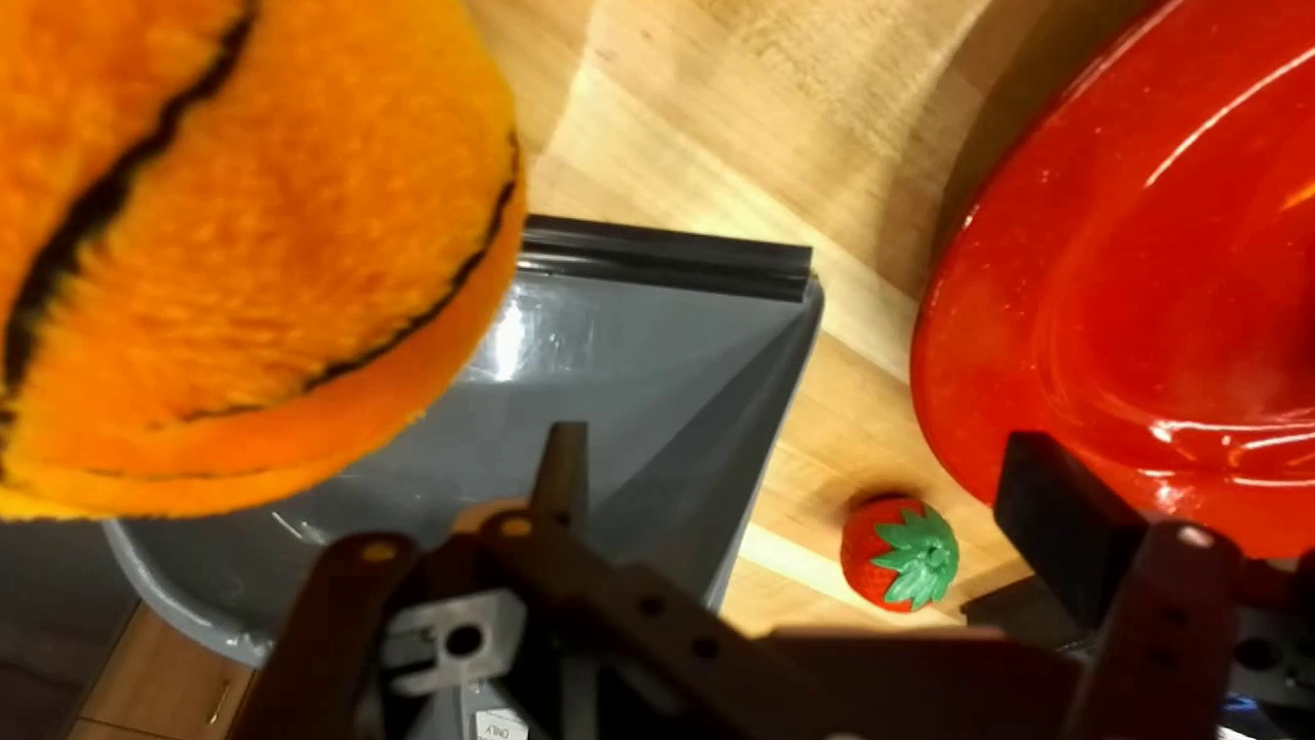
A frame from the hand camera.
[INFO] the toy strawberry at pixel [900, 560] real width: 0.043 m
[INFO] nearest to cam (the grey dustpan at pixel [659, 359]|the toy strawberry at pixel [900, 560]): the grey dustpan
